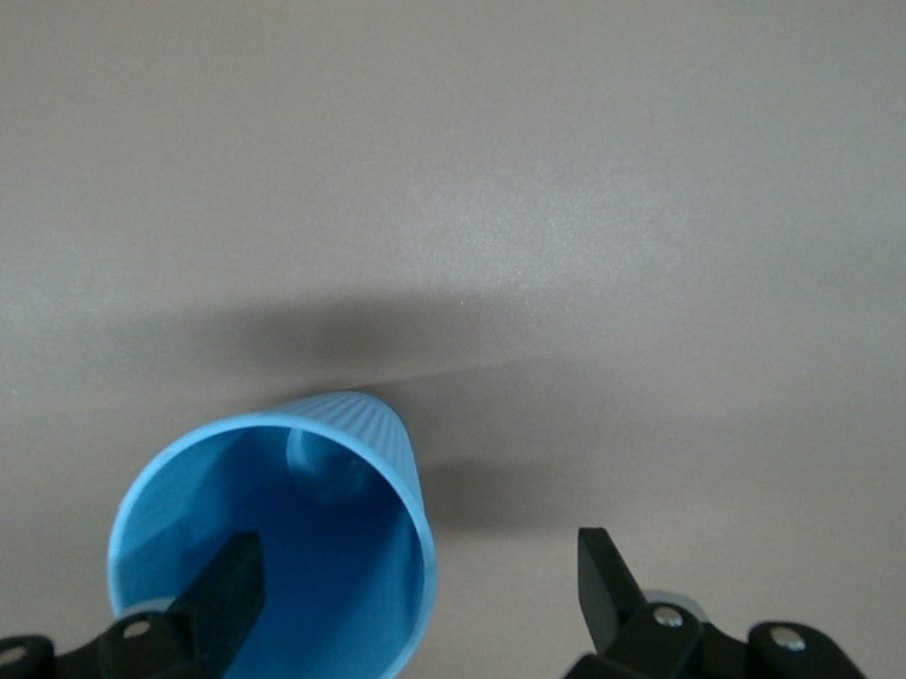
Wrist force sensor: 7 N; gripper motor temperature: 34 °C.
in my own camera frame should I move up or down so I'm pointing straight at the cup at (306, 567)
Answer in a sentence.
I'd say down.
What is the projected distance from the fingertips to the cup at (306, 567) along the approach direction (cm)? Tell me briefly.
3.5 cm from the fingertips.
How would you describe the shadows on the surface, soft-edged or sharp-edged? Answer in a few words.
Soft-edged and blurry
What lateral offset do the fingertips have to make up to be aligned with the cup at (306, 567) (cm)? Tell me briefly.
4.4 cm left, more or less.
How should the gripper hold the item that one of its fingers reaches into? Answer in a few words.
Pinch its wall gently
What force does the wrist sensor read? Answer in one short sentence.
The wrist force sensor reads 7 N.
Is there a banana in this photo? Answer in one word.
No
